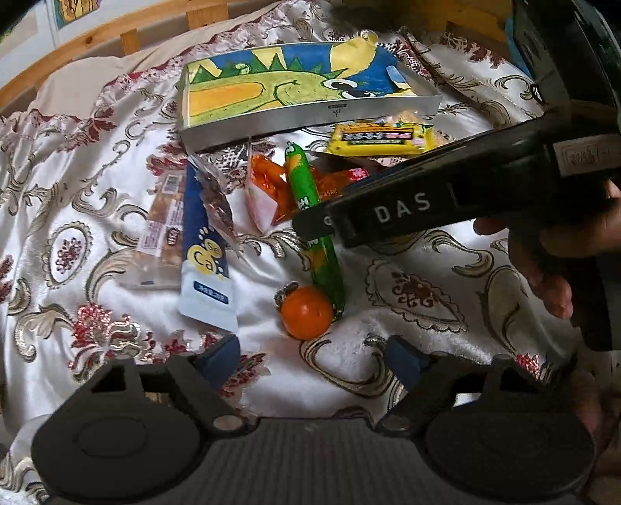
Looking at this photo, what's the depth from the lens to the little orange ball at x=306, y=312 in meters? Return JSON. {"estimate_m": 0.18}
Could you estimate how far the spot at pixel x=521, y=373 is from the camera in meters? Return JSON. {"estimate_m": 0.07}
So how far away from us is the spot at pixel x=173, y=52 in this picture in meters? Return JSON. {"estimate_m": 0.47}
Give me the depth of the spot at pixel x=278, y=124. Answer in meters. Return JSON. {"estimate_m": 0.30}
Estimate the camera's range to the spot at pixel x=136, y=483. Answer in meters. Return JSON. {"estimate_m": 0.03}
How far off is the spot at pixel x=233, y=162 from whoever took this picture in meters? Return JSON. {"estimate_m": 0.29}
